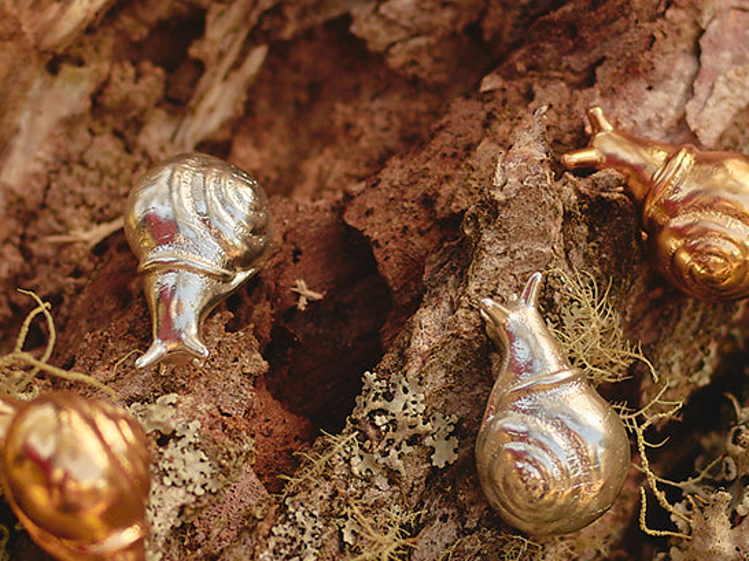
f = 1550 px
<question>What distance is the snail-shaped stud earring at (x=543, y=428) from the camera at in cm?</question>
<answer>7.7 cm</answer>
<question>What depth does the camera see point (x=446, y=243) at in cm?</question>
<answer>8.4 cm</answer>
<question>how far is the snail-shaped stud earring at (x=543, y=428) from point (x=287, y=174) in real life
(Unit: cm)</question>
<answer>2.6 cm</answer>
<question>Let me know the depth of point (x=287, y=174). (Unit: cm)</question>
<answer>9.3 cm</answer>
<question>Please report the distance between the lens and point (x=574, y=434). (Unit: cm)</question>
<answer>7.7 cm</answer>
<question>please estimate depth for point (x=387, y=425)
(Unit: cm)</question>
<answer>8.0 cm</answer>
